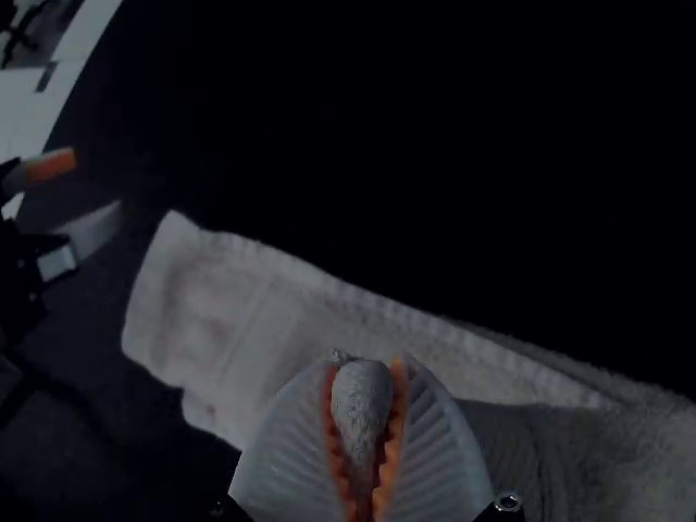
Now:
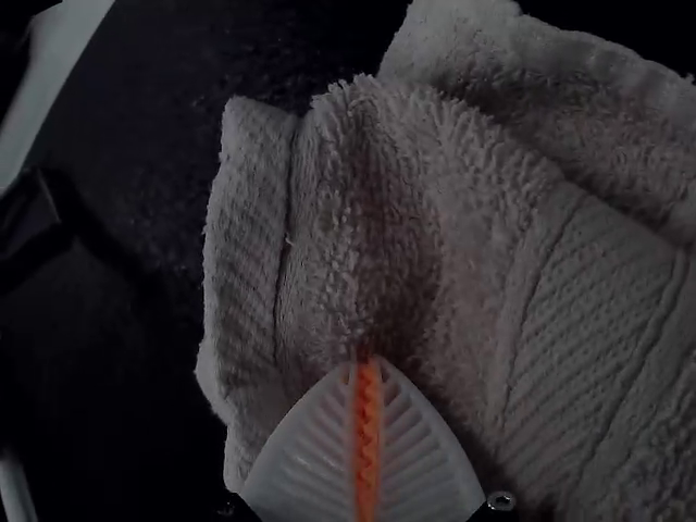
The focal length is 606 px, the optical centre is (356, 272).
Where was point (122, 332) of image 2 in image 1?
[76, 426]
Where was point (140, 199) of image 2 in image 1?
[69, 352]
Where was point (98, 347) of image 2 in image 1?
[64, 441]
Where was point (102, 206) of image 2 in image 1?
[46, 362]
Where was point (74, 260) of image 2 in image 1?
[35, 399]
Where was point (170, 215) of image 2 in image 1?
[88, 356]
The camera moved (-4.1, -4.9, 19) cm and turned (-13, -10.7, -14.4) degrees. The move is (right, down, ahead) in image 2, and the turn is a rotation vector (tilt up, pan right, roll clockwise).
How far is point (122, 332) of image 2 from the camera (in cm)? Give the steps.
In image 1: (76, 426)
Lens distortion: too large to triangulate
Depth by eye ≈ 24.1 cm
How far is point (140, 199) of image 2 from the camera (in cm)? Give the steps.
In image 1: (69, 352)
Lens distortion: too large to triangulate
Depth by eye ≈ 25.7 cm
